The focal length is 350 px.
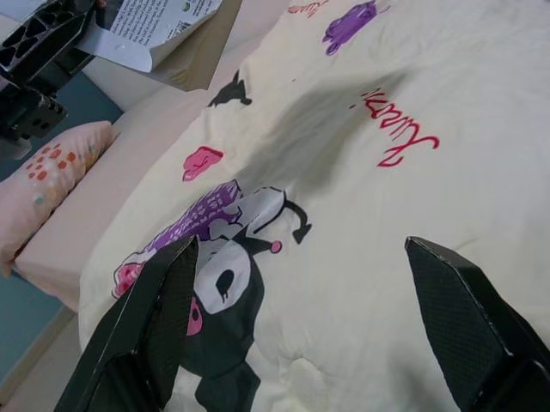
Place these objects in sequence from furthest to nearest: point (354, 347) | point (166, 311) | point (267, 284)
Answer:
point (267, 284), point (354, 347), point (166, 311)

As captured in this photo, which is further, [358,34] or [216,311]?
[358,34]

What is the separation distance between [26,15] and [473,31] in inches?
13.56

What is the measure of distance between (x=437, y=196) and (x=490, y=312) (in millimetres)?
145

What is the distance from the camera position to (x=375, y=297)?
19.2 centimetres

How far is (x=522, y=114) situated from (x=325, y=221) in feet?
0.450

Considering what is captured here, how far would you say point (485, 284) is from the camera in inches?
3.18

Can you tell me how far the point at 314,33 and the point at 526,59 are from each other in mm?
435

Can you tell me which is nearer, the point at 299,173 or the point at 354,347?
the point at 354,347

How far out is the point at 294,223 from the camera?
278mm

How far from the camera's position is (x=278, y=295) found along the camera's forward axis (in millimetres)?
243

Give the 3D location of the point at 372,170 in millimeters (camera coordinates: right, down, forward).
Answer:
(73, -23, 260)

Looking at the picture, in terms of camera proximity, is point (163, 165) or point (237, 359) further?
point (163, 165)

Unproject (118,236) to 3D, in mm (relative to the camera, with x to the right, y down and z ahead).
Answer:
(-212, 48, 472)

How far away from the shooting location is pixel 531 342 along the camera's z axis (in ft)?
0.222

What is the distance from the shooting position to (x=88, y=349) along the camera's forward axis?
0.219ft

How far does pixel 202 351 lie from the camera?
0.261 m

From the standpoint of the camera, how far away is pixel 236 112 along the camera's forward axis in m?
0.542

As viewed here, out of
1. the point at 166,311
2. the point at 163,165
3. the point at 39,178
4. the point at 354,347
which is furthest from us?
the point at 39,178

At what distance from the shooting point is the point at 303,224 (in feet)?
0.887

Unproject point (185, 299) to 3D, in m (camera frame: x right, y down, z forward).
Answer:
(-0.024, 0.027, 0.095)

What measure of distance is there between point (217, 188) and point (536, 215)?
306mm

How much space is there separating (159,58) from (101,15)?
55 mm
